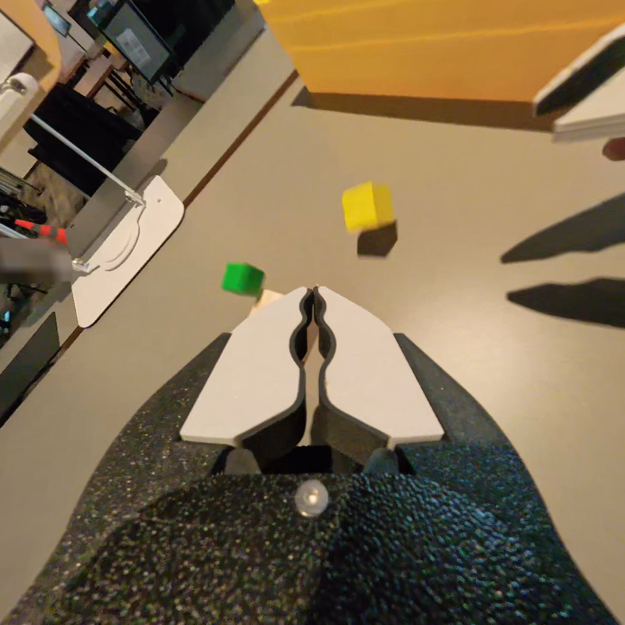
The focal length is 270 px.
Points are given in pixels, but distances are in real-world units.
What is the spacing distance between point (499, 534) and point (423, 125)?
288mm

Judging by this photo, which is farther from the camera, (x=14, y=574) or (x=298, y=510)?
(x=14, y=574)

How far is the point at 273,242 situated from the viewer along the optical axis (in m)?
0.275

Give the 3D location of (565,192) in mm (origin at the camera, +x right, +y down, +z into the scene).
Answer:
(160, -76, 171)

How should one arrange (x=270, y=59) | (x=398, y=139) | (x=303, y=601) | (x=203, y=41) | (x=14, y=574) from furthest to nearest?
(x=203, y=41), (x=270, y=59), (x=14, y=574), (x=398, y=139), (x=303, y=601)

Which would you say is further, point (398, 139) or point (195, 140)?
point (195, 140)

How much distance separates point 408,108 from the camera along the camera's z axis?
25.4 centimetres

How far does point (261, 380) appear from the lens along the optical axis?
78 millimetres

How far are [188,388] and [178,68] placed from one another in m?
2.695

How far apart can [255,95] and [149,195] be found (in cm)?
21.7

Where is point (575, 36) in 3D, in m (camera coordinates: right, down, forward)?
(0.149, -0.156, 0.154)

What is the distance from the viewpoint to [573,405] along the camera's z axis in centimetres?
13.7

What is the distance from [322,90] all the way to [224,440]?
15.26 inches

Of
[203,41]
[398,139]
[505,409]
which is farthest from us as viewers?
[203,41]

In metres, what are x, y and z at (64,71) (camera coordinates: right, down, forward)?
(-3.389, -3.297, 3.756)

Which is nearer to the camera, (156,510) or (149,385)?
(156,510)

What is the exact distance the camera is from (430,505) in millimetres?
49

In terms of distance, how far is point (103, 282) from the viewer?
399 mm

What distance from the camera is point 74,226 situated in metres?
1.844

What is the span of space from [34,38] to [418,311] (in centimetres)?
47.6

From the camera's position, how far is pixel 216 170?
0.379 m

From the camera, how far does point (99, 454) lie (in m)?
0.284

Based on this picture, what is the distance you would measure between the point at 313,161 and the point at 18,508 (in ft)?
1.690
